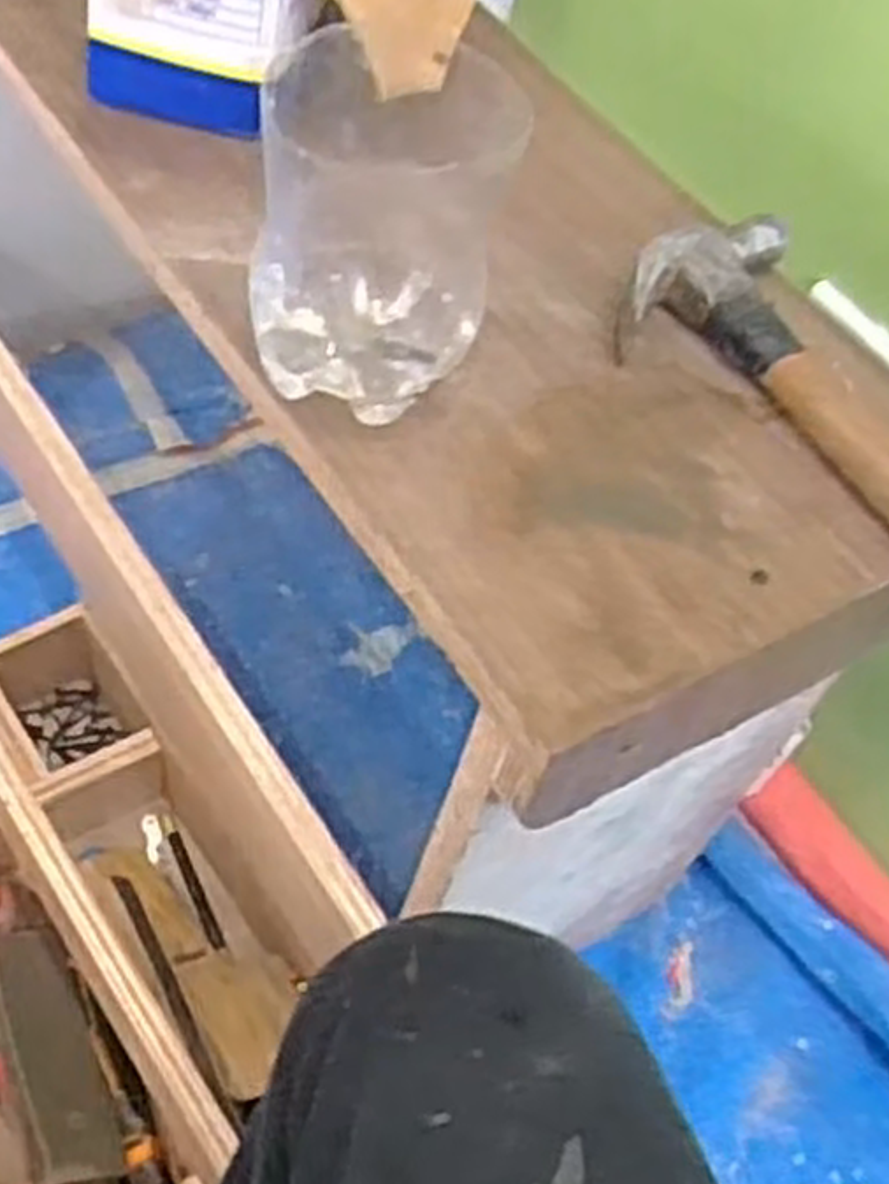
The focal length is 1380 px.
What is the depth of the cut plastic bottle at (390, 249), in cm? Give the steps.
Endpoints: (350, 29), (350, 411)
Physical size ≈ 15.0 cm
Size in the image = 411 - 29 = 382 px
Distance from the camera = focal length * physical size / size in the image = 1380 * 15.0 / 382 = 54.2 cm
